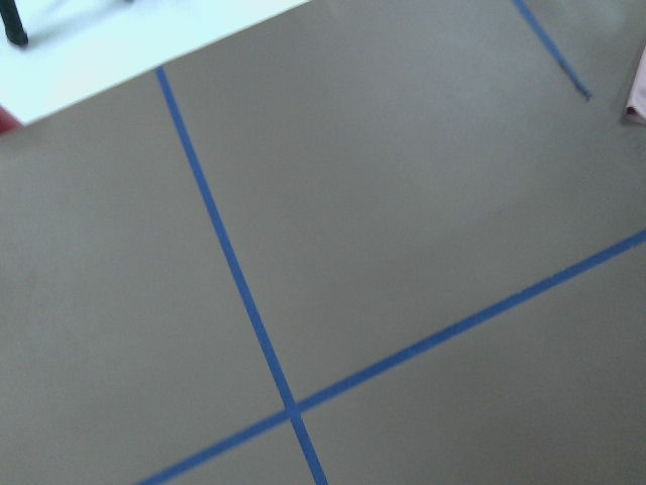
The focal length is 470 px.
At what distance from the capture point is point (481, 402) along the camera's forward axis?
1.353 feet

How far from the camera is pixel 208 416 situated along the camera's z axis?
42.6 centimetres

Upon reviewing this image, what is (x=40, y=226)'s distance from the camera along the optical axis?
0.495 metres

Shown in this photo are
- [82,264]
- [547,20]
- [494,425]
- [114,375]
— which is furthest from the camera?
[547,20]

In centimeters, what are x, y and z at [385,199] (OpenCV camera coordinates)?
(6.2, -4.6, 47.5)

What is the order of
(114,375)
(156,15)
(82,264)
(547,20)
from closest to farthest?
(114,375) → (82,264) → (547,20) → (156,15)

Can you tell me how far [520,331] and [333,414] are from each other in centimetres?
18.5

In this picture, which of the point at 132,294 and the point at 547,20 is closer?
the point at 132,294

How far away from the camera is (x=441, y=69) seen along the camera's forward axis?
514 millimetres

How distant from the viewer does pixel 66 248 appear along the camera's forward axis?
48.6 centimetres

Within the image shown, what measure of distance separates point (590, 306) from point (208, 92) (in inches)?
17.70

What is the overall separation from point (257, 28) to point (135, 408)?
43.1cm

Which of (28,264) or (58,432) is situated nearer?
(58,432)

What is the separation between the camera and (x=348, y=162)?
49.1 centimetres

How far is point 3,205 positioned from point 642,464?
2.175 feet

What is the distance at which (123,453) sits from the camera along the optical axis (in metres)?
0.422

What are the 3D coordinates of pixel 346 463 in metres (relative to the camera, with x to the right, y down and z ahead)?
(0.020, 0.189, 0.406)

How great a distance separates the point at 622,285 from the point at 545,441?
15.9 centimetres

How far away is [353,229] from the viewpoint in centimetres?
46.9

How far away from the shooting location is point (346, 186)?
1.584ft

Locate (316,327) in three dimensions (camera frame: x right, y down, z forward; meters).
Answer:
(-0.007, 0.078, 0.443)

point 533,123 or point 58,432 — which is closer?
point 58,432

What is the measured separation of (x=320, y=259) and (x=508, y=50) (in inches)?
12.24
